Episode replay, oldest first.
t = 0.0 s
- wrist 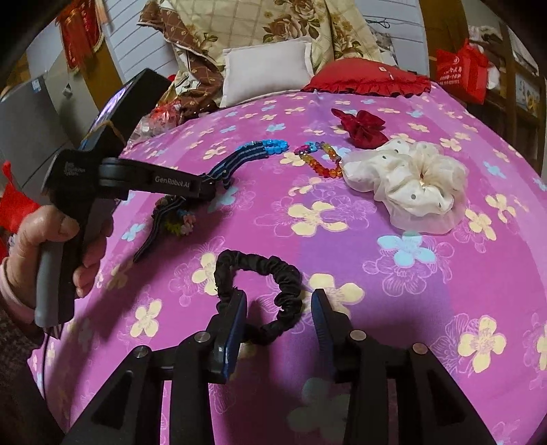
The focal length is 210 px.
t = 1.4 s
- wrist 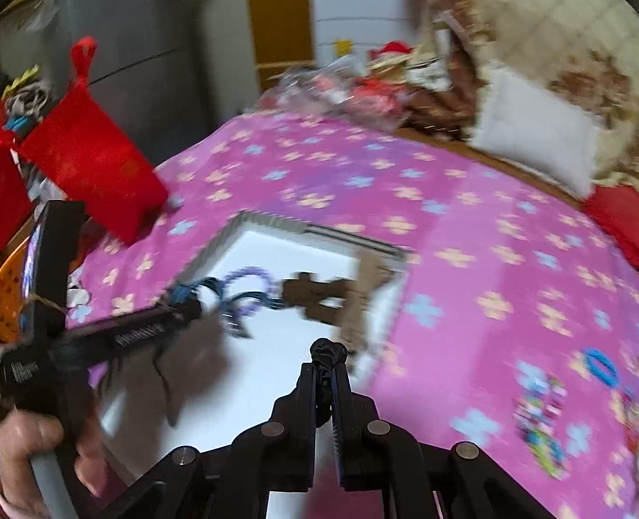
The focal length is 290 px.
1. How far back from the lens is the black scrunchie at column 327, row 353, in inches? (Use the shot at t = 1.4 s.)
5 inches
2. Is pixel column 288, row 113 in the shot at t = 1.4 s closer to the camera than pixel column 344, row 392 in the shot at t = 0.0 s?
no
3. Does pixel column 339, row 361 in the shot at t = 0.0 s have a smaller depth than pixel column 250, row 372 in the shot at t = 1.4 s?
yes
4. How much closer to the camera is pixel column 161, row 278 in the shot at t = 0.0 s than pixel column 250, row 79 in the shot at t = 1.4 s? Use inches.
43 inches
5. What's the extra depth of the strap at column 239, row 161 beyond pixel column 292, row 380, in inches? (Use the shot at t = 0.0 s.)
6 inches
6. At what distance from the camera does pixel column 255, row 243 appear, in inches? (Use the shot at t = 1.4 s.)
15 inches
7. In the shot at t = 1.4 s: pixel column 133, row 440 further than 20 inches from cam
no
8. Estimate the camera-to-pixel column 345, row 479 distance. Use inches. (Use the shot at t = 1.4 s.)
2 inches
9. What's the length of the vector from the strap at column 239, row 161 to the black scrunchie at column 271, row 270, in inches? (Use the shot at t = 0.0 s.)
7 inches
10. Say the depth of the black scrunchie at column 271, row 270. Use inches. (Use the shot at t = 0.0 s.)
6 inches
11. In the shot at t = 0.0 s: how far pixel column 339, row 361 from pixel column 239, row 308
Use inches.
2 inches
